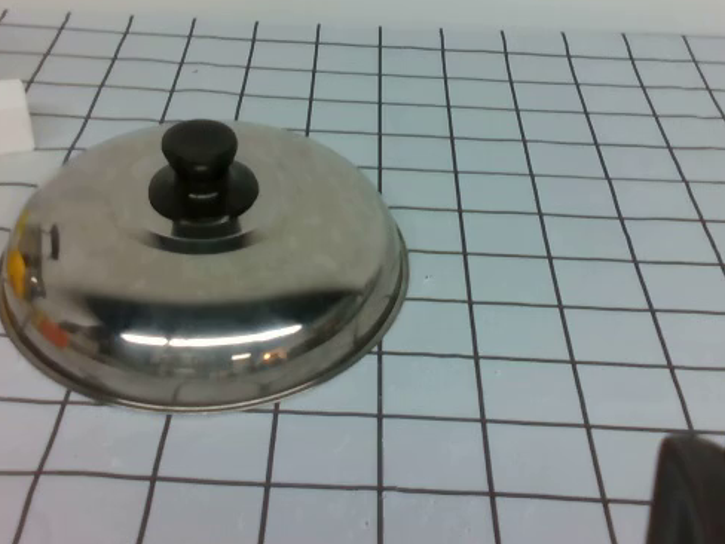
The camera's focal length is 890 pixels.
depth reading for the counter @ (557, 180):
562 mm
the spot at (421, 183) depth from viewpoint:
545 mm
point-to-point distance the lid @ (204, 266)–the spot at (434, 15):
376 mm
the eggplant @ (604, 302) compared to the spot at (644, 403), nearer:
no eggplant in view
